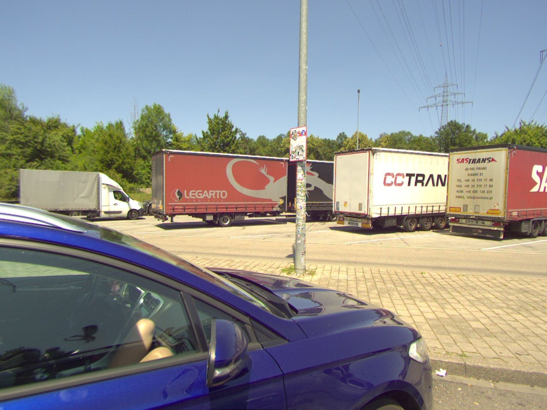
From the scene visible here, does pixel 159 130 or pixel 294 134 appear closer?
pixel 294 134

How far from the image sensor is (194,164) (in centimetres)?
1791

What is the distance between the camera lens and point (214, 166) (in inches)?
725

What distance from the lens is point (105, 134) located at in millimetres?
36577

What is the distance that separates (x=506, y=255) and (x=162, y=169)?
14.7 meters

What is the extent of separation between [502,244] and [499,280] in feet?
27.8

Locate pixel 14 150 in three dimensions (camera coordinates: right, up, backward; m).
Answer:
(-27.63, 5.60, -34.63)

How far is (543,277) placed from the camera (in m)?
6.54

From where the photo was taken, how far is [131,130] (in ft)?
155

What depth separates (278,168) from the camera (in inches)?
825

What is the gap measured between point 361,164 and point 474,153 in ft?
16.1

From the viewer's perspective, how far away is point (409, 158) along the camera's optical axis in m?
17.5

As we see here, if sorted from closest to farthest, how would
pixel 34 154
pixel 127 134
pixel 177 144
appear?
pixel 34 154, pixel 177 144, pixel 127 134

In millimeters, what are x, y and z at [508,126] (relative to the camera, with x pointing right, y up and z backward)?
(27017, 8683, -40345)

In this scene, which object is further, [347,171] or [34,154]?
[34,154]

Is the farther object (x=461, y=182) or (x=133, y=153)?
(x=133, y=153)

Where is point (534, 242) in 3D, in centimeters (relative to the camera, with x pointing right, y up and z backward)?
(1035, -144, -1395)

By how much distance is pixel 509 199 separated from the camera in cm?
1510

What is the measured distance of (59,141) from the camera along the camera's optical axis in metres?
38.7

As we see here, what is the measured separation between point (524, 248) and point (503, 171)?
12.0ft

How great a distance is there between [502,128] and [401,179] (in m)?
30.6

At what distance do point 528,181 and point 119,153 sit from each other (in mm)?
34855

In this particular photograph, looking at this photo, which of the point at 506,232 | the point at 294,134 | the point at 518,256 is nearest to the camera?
the point at 294,134
